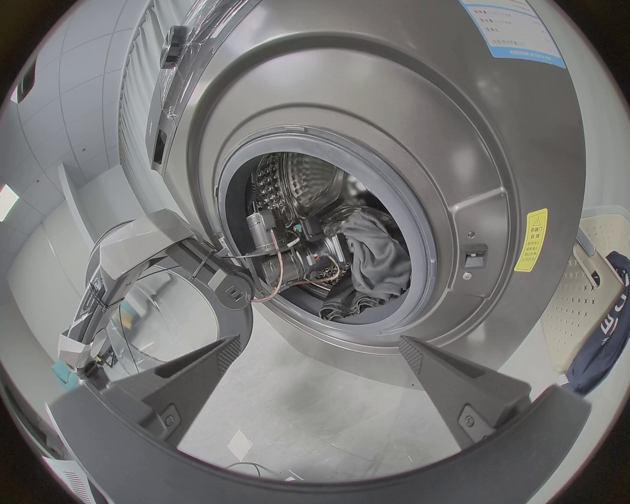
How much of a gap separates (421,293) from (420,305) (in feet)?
0.07

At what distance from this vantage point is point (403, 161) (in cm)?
10.1

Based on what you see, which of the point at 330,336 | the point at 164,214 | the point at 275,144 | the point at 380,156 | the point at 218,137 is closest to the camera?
the point at 380,156

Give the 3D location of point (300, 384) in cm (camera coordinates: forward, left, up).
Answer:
(50.1, 4.9, -46.1)

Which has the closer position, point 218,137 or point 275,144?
point 275,144

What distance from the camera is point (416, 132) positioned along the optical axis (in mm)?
84

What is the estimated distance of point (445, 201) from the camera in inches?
3.99

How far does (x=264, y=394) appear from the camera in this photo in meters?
0.51

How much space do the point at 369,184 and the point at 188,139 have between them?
0.24 m

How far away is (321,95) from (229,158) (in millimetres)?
126

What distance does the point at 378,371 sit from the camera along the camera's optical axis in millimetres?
347

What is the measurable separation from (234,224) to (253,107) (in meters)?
0.20

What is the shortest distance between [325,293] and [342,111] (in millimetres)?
326

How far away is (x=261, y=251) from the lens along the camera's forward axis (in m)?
0.23

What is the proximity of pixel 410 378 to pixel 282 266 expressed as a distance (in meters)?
0.38

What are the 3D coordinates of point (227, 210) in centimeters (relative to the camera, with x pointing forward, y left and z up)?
(24.3, 13.5, 6.4)

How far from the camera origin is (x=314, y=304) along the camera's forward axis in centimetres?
34.5

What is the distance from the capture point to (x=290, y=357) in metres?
0.61

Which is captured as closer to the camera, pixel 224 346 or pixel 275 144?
pixel 224 346

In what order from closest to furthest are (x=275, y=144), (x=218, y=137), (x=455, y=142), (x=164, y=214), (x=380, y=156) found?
1. (x=455, y=142)
2. (x=380, y=156)
3. (x=275, y=144)
4. (x=218, y=137)
5. (x=164, y=214)

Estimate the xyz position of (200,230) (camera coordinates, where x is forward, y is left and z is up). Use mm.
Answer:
(330, 249, 47)

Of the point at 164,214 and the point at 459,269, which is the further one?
the point at 164,214

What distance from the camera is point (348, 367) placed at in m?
0.43
